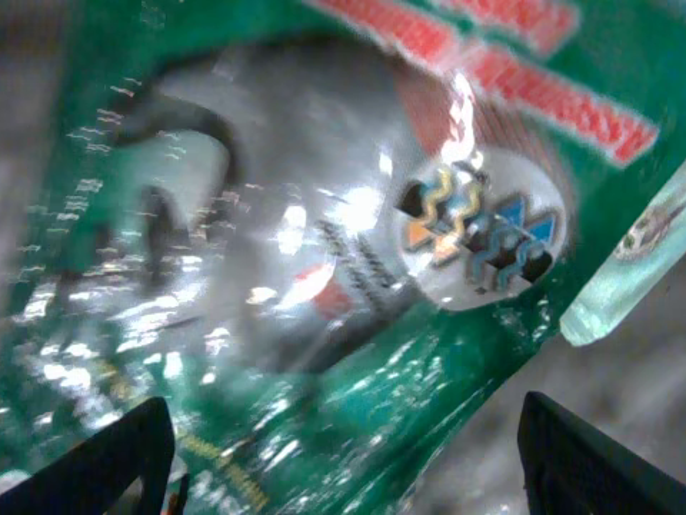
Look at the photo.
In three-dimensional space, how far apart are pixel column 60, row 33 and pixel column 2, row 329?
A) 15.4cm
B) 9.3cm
B) 9.3cm
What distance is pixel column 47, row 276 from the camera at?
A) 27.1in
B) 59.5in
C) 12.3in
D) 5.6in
D) 5.6in
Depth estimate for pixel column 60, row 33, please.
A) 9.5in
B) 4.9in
B) 4.9in
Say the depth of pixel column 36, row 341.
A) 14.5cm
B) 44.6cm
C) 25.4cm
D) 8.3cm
A) 14.5cm
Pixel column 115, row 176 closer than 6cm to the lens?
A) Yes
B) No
B) No
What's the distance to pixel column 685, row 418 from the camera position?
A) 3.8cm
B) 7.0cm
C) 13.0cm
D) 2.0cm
C) 13.0cm
